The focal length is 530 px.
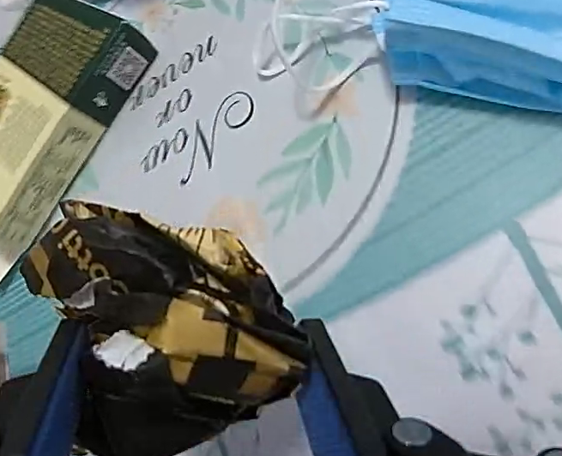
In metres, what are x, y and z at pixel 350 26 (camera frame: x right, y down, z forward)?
(0.031, -0.082, 0.205)

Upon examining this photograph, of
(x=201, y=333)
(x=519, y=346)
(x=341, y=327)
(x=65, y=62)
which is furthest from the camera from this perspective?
(x=65, y=62)

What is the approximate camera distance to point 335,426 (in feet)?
0.290

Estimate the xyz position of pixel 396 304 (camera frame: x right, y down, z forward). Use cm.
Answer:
(3.9, 2.6, 17.3)

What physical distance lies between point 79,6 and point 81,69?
0.043 metres

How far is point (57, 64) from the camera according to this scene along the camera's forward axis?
0.753 feet

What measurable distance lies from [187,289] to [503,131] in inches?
5.01

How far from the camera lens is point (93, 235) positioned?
0.355 ft

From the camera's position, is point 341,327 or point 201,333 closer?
point 201,333

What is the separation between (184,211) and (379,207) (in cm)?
8.2

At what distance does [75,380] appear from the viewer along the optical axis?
3.77 inches

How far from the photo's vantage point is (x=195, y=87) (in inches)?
9.03

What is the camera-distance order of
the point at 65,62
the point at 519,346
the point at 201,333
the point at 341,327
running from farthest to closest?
the point at 65,62 > the point at 341,327 > the point at 519,346 > the point at 201,333

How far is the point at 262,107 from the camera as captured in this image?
21.3cm

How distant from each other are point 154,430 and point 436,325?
3.95 inches

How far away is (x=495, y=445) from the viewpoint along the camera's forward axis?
0.486 feet

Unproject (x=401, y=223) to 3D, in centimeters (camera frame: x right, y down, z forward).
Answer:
(4.2, -0.1, 17.9)

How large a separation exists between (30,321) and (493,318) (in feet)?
0.688

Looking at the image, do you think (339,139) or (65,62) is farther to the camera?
(65,62)

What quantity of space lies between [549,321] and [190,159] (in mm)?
155

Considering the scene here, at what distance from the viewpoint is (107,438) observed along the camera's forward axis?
0.103 m

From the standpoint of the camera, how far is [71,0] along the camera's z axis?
23.8cm

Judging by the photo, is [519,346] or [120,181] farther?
[120,181]
